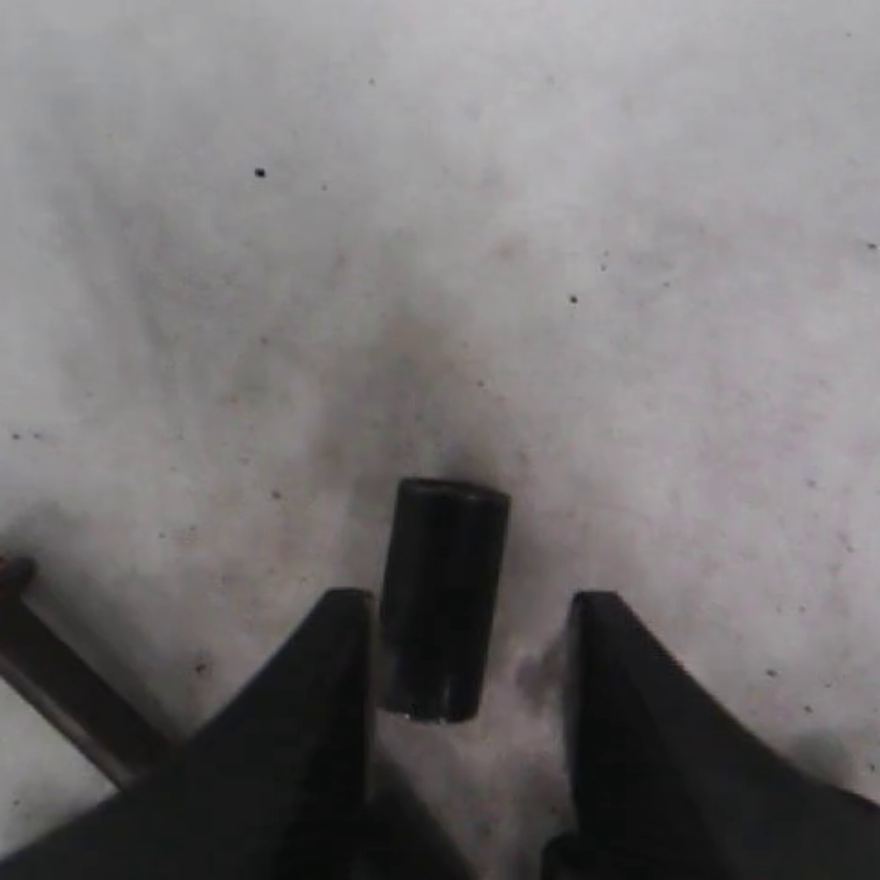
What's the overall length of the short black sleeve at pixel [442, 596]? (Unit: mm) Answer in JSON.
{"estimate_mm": 35}
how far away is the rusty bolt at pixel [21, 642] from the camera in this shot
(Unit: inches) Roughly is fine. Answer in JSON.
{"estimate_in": 6}
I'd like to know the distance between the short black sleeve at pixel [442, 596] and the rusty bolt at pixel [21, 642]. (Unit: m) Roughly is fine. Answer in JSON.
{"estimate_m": 0.07}
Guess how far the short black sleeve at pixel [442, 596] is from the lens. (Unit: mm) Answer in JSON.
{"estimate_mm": 131}
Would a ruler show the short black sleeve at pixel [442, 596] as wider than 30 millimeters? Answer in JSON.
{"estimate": false}
